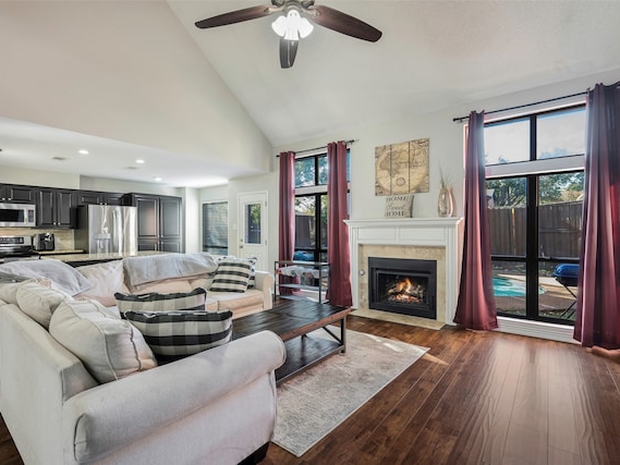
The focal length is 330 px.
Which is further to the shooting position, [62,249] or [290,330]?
[62,249]

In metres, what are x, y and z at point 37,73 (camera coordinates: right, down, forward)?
(-2.71, -1.58, 3.17)

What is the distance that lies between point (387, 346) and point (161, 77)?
14.0ft

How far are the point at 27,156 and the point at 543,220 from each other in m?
6.80

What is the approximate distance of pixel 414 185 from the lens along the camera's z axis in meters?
4.51

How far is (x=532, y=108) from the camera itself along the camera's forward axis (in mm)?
3747

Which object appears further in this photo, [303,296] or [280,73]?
[303,296]

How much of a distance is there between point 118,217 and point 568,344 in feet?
23.3

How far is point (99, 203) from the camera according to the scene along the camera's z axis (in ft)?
20.7

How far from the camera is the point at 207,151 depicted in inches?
191

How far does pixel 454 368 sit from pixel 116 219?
20.3ft

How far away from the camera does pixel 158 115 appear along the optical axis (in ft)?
13.9

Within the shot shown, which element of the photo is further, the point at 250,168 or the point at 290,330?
the point at 250,168

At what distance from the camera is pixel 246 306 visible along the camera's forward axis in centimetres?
373

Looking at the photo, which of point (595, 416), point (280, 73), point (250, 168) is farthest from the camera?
point (250, 168)

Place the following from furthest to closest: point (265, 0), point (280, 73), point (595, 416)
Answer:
point (280, 73), point (265, 0), point (595, 416)

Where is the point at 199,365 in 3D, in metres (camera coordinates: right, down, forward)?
(-0.45, 0.55, 1.33)

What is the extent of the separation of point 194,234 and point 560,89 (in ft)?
24.3

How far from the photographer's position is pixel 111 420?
1.01 m

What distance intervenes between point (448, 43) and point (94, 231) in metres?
6.21

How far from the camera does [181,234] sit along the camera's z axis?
25.7ft

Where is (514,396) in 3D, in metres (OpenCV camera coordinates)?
(1.46, 1.17, 2.40)

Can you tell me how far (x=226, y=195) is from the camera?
25.3ft
